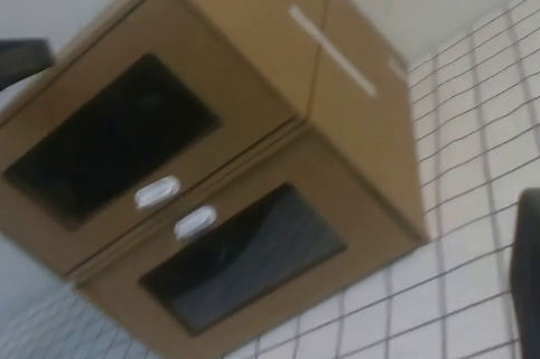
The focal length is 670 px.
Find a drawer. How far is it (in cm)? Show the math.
Position in the image: (161, 100)
Edge pixels: (57, 77), (165, 200)
Size in pixels = √((165 − 57)² + (200 − 77)²) = 164 px
Actual size ≈ 11.9 cm
Distance from the camera = focal length × actual size ÷ size in pixels = 670 × 11.9 ÷ 164 = 48.6 cm
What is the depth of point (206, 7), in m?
0.444
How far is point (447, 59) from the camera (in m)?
0.746
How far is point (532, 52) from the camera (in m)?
0.632
